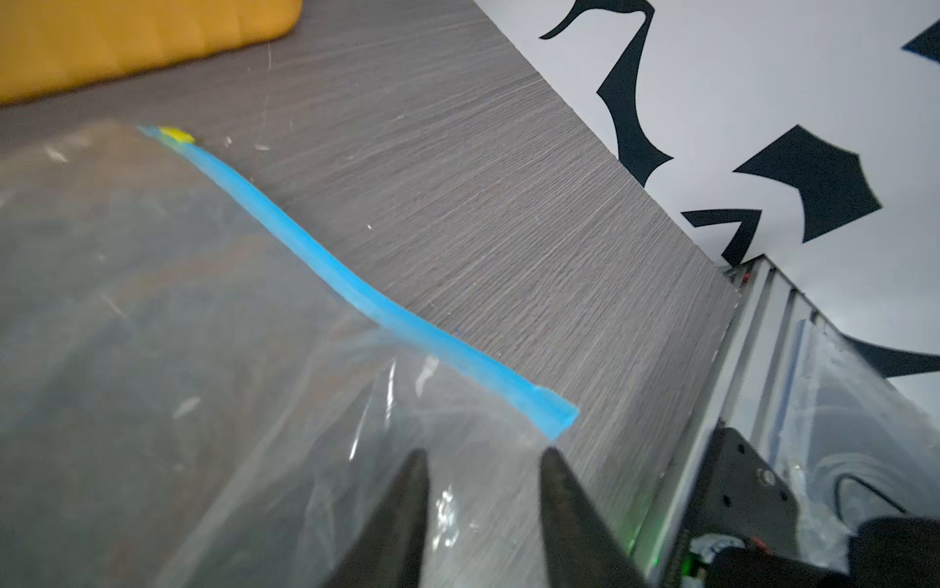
the yellow tray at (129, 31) ahead of fingertips along the tool axis ... 5.7 inches
offset from gripper axis to the yellow tray ... Left 7.1 inches, up 4.7 inches
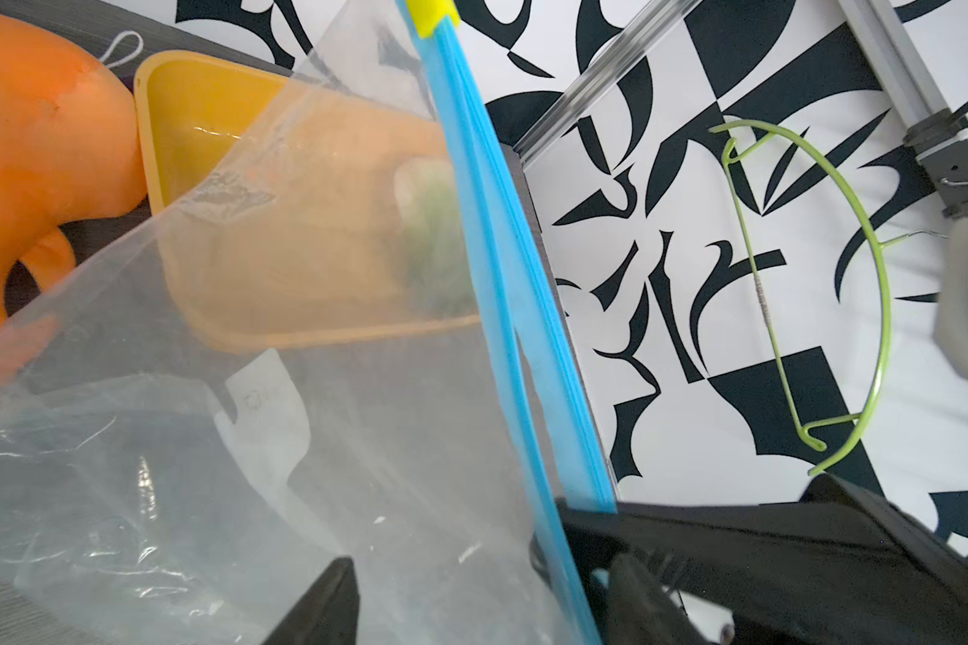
the orange plush toy ahead of fingertips along the tool axis ... 8.0 inches
offset from gripper axis to the orange plush toy ... Left 10.9 inches, up 2.9 inches
